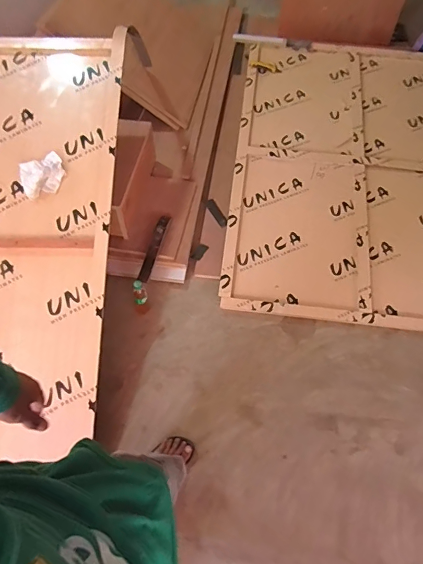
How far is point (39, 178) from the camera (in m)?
1.455
